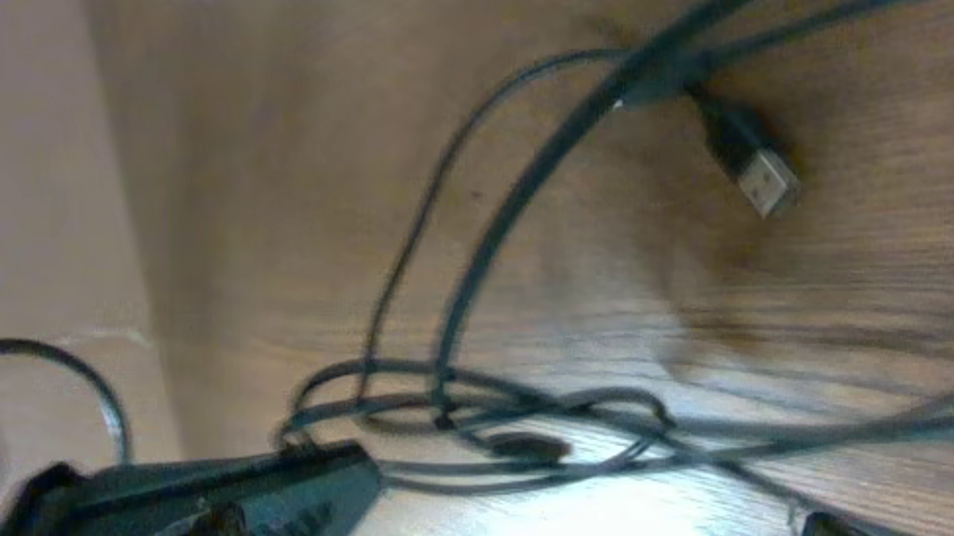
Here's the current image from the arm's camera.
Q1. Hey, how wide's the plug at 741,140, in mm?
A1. 16 mm.

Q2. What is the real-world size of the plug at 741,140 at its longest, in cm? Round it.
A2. 4 cm.

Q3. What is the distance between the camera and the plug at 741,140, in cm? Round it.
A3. 18 cm.

